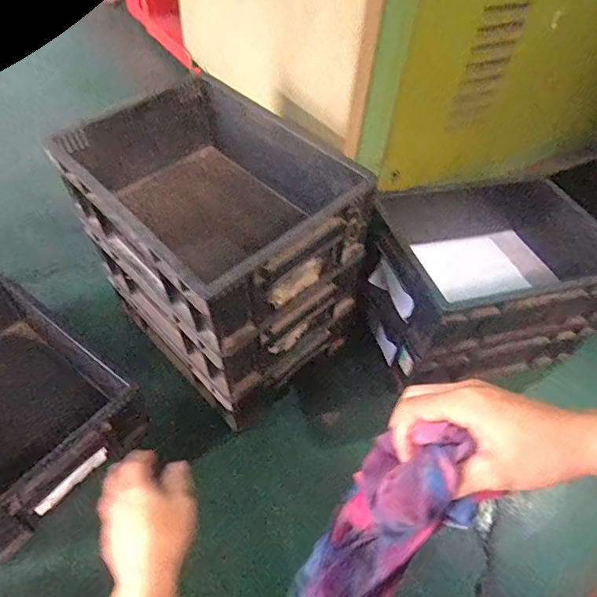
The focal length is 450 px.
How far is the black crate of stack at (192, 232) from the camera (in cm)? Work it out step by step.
Opposite edges: (108, 112), (278, 339)
Real span: about 35.6 cm
Span in the image = sqrt((278 - 108)^2 + (339 - 112)^2) = 284 px
Depth = focal length * real span / span in the image = 450 * 35.6 / 284 = 56.4 cm
